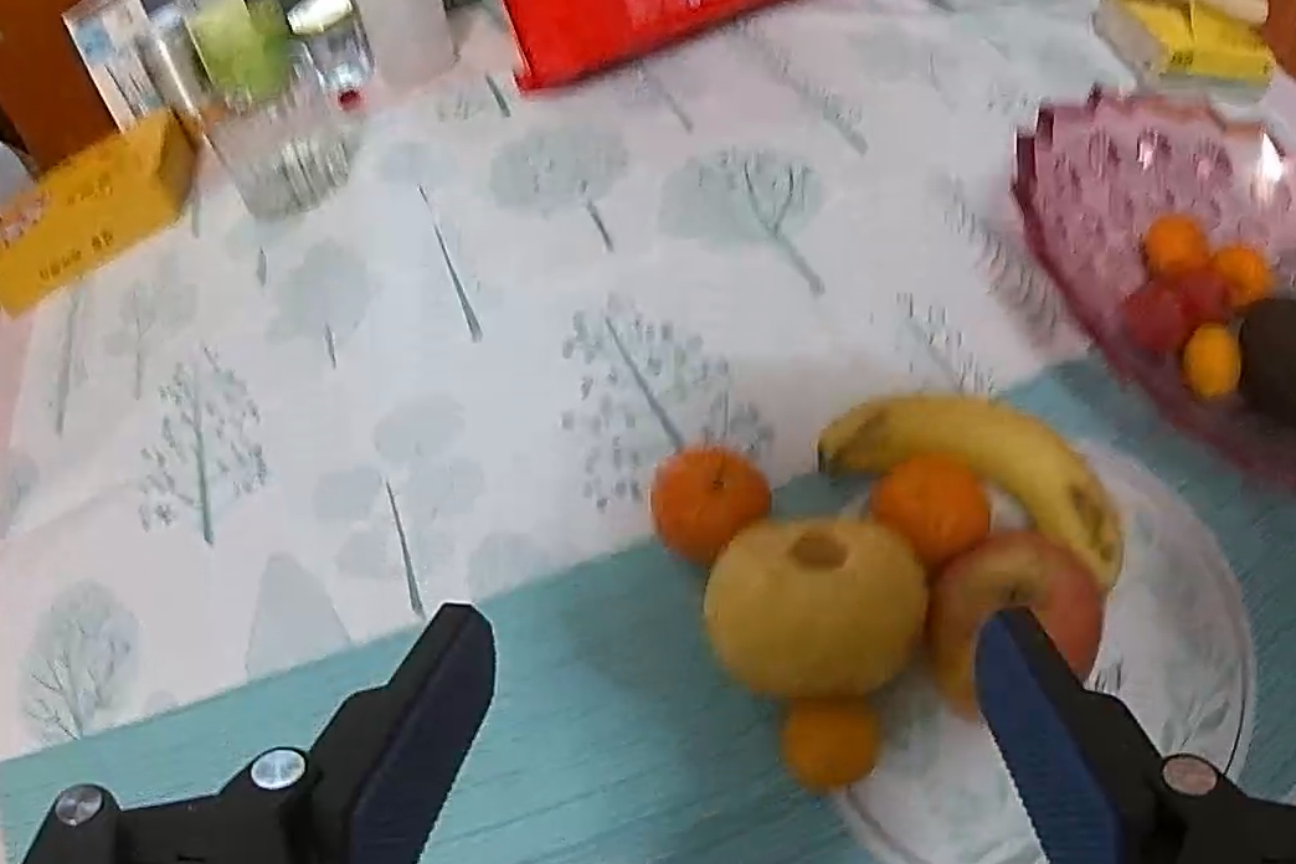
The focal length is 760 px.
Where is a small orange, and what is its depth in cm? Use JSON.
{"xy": [713, 494], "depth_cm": 27.3}
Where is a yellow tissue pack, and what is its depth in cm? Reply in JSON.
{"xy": [126, 185], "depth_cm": 38.7}
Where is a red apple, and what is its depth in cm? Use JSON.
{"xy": [1016, 566], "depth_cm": 23.5}
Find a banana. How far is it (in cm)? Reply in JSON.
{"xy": [1002, 443], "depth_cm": 29.0}
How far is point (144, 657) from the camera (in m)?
0.263
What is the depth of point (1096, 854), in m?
0.066
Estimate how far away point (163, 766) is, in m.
0.237
